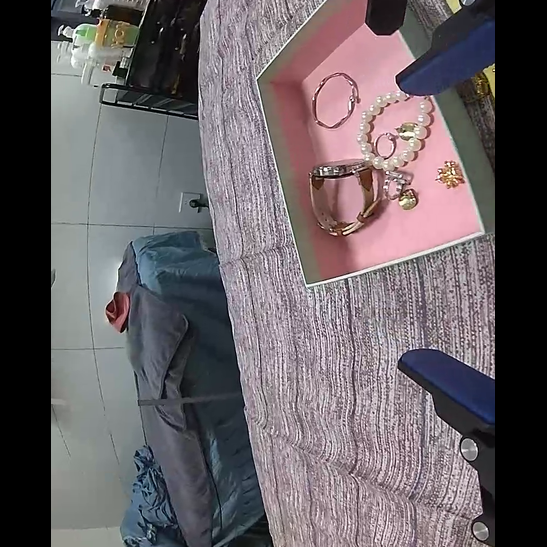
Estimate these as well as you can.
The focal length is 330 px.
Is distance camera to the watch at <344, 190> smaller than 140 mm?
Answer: No.
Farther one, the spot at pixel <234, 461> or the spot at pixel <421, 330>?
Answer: spot at pixel <234, 461>
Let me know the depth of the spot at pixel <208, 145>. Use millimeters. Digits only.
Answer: 474
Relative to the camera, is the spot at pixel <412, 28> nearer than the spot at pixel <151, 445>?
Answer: Yes.
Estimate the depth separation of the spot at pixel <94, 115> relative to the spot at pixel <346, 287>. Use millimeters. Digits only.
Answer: 791
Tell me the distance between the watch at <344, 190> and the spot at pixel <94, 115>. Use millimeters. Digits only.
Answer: 1253
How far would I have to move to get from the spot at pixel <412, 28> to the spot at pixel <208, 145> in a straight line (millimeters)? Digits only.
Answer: 372
